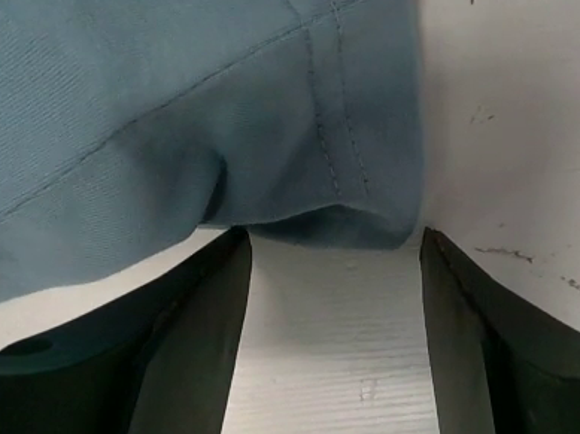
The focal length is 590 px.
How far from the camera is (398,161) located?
0.433 feet

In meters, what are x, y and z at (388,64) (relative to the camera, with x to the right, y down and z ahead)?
(0.021, -0.032, 0.119)

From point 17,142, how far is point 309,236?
7.1 centimetres

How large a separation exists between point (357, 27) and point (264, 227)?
0.059m

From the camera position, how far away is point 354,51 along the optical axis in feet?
0.385

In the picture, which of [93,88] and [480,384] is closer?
[480,384]

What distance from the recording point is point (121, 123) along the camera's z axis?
0.130 metres

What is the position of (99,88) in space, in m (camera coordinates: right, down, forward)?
(-0.040, -0.027, 0.127)

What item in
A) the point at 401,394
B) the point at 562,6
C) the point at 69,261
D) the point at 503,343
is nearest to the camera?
the point at 503,343

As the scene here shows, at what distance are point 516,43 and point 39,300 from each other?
0.149 meters

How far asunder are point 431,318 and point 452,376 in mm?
30

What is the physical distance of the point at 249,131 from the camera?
0.427ft

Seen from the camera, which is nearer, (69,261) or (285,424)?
(69,261)

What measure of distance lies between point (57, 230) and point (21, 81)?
1.44 inches

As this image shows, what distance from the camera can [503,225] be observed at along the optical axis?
14.0cm

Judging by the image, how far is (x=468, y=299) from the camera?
3.80 inches

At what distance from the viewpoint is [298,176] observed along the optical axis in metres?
0.137

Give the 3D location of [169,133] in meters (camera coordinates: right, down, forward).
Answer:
(-0.026, -0.019, 0.131)

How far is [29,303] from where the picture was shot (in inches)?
7.15

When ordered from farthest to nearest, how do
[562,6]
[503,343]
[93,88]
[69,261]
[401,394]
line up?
[401,394]
[69,261]
[93,88]
[562,6]
[503,343]

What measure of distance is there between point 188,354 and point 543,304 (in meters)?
0.100

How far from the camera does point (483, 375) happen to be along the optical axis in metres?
0.079
